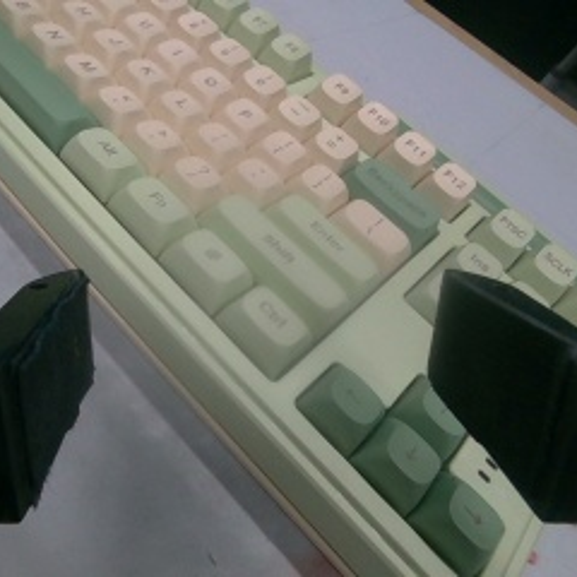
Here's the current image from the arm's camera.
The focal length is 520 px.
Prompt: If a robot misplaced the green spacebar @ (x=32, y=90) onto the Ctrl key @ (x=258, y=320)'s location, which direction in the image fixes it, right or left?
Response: left

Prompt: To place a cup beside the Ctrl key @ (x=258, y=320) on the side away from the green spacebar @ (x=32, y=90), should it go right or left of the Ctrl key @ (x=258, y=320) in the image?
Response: right

